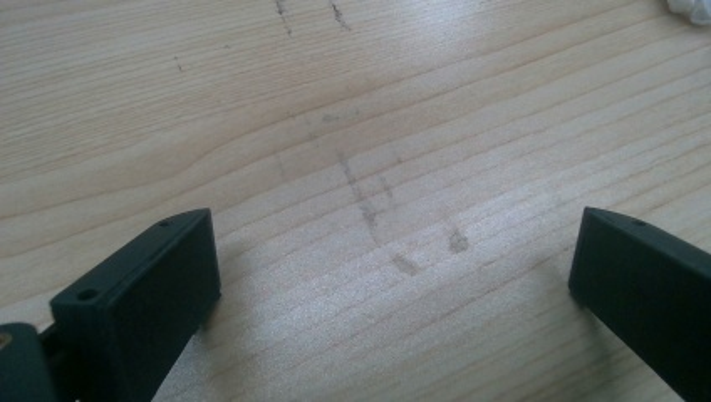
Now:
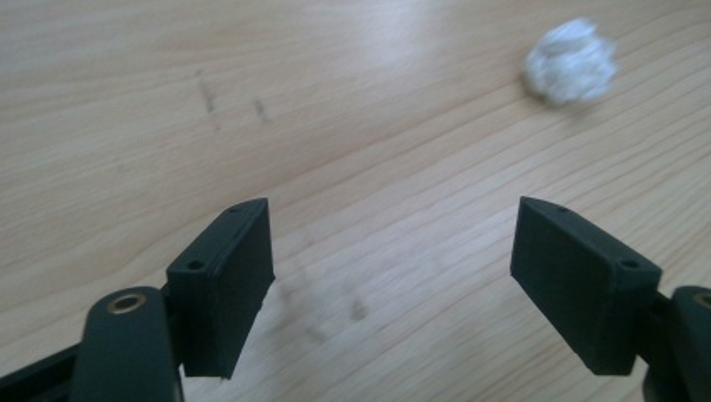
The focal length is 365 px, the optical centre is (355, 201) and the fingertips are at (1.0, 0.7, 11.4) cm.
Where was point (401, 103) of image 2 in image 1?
[505, 15]
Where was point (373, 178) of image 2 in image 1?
[473, 95]
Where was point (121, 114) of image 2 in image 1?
[181, 12]
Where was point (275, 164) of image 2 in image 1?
[356, 73]
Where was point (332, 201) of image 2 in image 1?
[425, 117]
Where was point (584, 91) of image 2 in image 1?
out of view
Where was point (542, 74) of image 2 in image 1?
out of view
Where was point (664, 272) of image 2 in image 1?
out of view
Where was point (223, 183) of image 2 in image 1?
[296, 89]
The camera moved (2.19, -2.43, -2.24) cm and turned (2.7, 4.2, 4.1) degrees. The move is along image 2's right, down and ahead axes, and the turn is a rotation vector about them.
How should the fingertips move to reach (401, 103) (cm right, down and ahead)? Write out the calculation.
Same point in image 1: (505, 15)
Lens distortion: small
With the camera's turn undone = (505, 15) rotated by (-2.7, -4.2, -4.1) degrees = (459, 32)
Disparity in y = 32 − 103 = -71 px
Pixels from centre = 32 − 201 = -169 px
Depth = (focal length × move down − pixels from centre × move ahead) / disparity = (365 × (-2.43) − (-169) × (-2.24)) / (-71) = (-886.95 − 378.56) / (-71) = -1265.51 / (-71) = 17.8 cm
Right of the camera = (x − centre x) × depth / focal length = (401 − 355) × 17.8 / 365 = 2.2 cm
Down from the camera = (y − centre y) × depth / focal length = (103 − 201) × 17.8 / 365 = -4.8 cm
Offset = (right, down, depth) − fingertips = (2.2, -4.8, 17.8) − (1.0, 0.7, 11.4) = (1.2, -5.5, 6.4) cm
Between the fingers? no
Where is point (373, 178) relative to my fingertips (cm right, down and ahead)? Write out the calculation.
Same point in image 1: (473, 95)
Lens distortion: small
With the camera's turn undone = (473, 95) rotated by (-2.7, -4.2, -4.1) degrees = (436, 108)
Disparity in y = 108 − 178 = -70 px
Pixels from centre = 108 − 201 = -93 px
Depth = (focal length × move down − pixels from centre × move ahead) / disparity = (365 × (-2.43) − (-93) × (-2.24)) / (-70) = (-886.95 − 208.32) / (-70) = -1095.27 / (-70) = 15.6 cm
Right of the camera = (x − centre x) × depth / focal length = (373 − 355) × 15.6 / 365 = 0.8 cm
Down from the camera = (y − centre y) × depth / focal length = (178 − 201) × 15.6 / 365 = -1.0 cm
Offset = (right, down, depth) − fingertips = (0.8, -1.0, 15.6) − (1.0, 0.7, 11.4) = (-0.2, -1.7, 4.2) cm
Between the fingers? no
